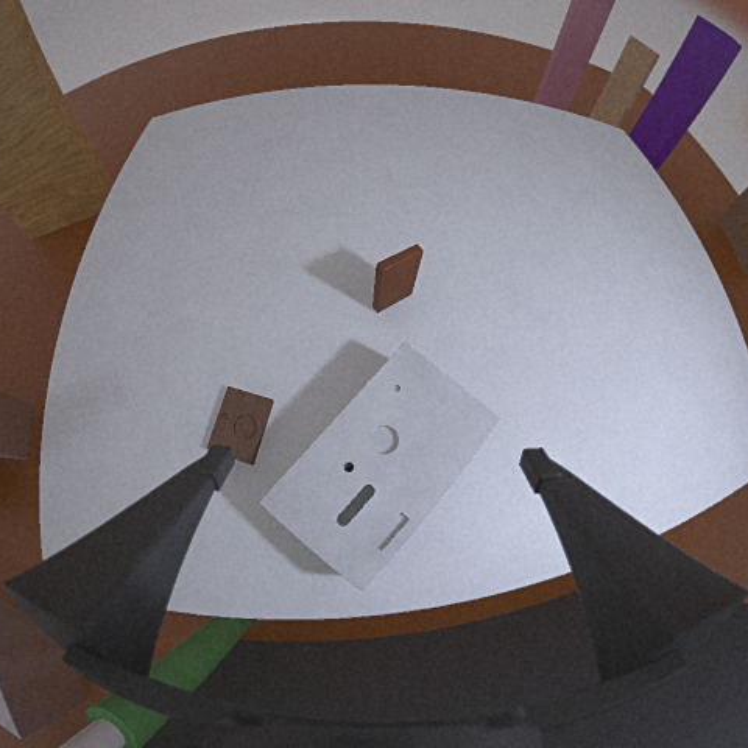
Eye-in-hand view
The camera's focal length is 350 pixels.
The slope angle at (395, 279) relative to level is 90 degrees.
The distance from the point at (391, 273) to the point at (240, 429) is 24 centimetres.
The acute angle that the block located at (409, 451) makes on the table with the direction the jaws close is 50 degrees.
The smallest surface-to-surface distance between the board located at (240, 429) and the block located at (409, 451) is 4 centimetres.
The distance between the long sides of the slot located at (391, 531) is 1 centimetre.
